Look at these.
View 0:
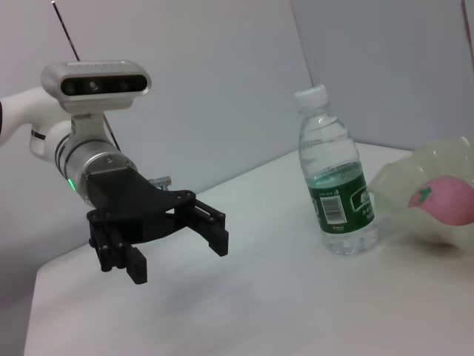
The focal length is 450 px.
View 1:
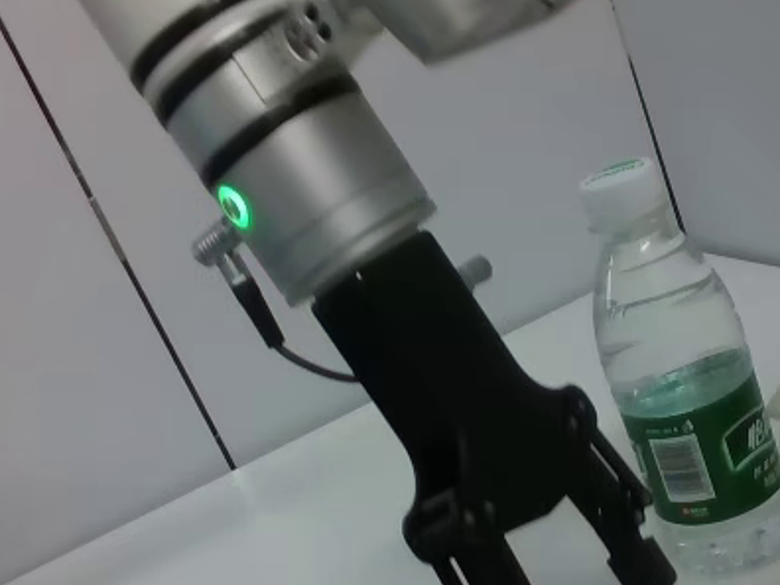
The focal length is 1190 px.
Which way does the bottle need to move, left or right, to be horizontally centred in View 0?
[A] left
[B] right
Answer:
[A]
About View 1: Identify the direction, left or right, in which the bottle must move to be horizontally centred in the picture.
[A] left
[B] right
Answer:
[A]
